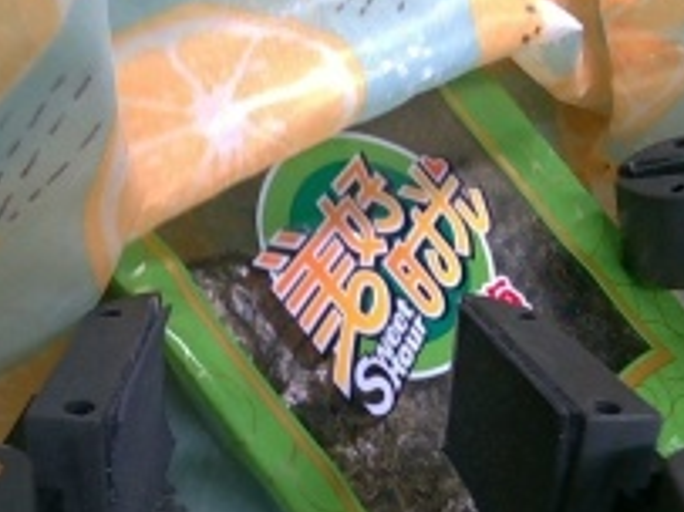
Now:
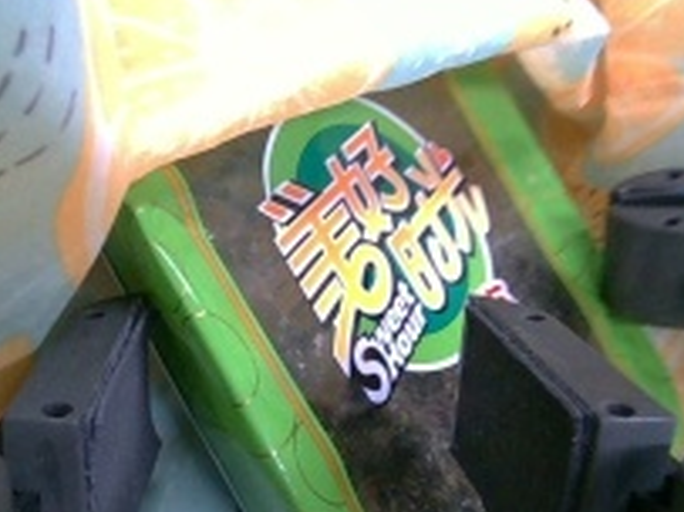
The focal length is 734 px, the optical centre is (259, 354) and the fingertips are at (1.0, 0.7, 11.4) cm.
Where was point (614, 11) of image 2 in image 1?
out of view
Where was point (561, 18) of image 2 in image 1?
[527, 27]
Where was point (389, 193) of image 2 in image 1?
[382, 217]
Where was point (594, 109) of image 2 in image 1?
[598, 93]
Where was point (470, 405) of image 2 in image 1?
[461, 409]
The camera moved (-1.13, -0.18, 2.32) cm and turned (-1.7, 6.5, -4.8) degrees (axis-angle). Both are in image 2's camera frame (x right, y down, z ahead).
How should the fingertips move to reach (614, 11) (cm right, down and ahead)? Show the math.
Same point in image 1: out of view, so can't triangulate
Estimated depth ≈ 14.7 cm
Right of the camera = (x − centre x) × depth / focal length = (614 − 259) × 14.7 / 734 = 7.1 cm
Down from the camera = (y − centre y) × depth / focal length = (11 − 354) × 14.7 / 734 = -6.9 cm
From the fingertips = (right, down, depth) − fingertips = (7.1, -6.9, 14.7) − (1.0, 0.7, 11.4) = (6.1, -7.6, 3.3) cm
Between the fingers? no
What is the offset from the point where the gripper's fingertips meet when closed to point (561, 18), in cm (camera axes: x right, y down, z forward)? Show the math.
Same point in image 1: (527, 27)
Lens distortion: small
Corrected for the turn = (527, 27) rotated by (1.7, -6.5, 4.8) degrees = (465, 33)
Disparity in x = 465 − 561 = -96 px
Pixels from centre = 465 − 259 = 206 px
Depth = (focal length × move right − pixels from centre × move ahead) / disparity = (734 × (-1.13) − 206 × 2.32) / (-96) = (-829.42 − 477.92) / (-96) = -1307.34 / (-96) = 13.6 cm
Right of the camera = (x − centre x) × depth / focal length = (561 − 259) × 13.6 / 734 = 5.6 cm
Down from the camera = (y − centre y) × depth / focal length = (18 − 354) × 13.6 / 734 = -6.2 cm
From the fingertips = (right, down, depth) − fingertips = (5.6, -6.2, 13.6) − (1.0, 0.7, 11.4) = (4.6, -6.9, 2.2) cm
Between the fingers? no
